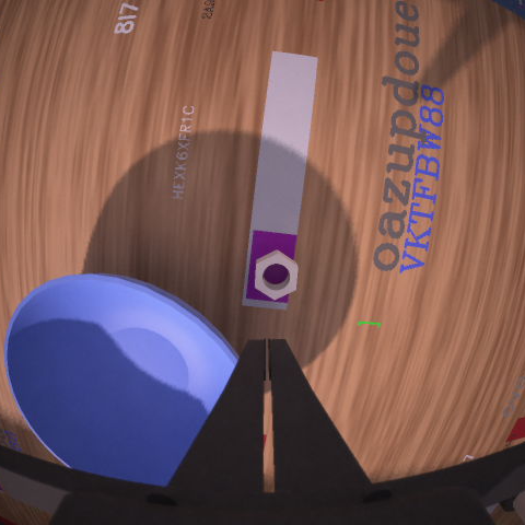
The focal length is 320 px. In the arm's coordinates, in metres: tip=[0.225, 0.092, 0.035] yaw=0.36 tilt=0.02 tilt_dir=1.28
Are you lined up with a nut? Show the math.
Nut: at (282, 286)
Spot straight below the gripper: (264, 278)
Error right in the picture ≈ 0.012 m
Error up in the picture ≈ -0.003 m
Picture right, in the arm's axes = (cos(yaw), sin(yaw)) = (cos(0.36), sin(0.36)) = (0.936, 0.352)
Picture up, in the arm's axes = (-sin(yaw), cos(yaw)) = (-0.352, 0.936)
Move = error right × picture right + error up × picture up = 0.012 × (0.936, 0.352) + (-0.003) × (-0.352, 0.936) = (0.012, 0.001) m
Goal = tip + move = (0.225, 0.092) + (0.012, 0.001) = (0.237, 0.093) m
Length of the move = √(0.012² + 0.001²) = 0.012 m
Lined up (within 0.02 m)? 0.012 < 0.02, so yes
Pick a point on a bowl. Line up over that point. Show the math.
Bowl: at (115, 373)
Spot straight below the gripper: (264, 278)
Error right in the picture ≈ -0.117 m
Error up in the picture ≈ -0.075 m
Picture right, in the arm's axes = (cos(yaw), sin(yaw)) = (cos(0.36), sin(0.36)) = (0.936, 0.352)
Picture up, in the arm's axes = (-sin(yaw), cos(yaw)) = (-0.352, 0.936)
Move = error right × picture right + error up × picture up = -0.117 × (0.936, 0.352) + (-0.075) × (-0.352, 0.936) = (-0.083, -0.111) m
Goal = tip + move = (0.225, 0.092) + (-0.083, -0.111) = (0.142, -0.019) m
Length of the move = √((-0.083)² + (-0.111)²) = 0.139 m
Lined up before moving (within 0.02 m)? 0.139 ≥ 0.02, so no
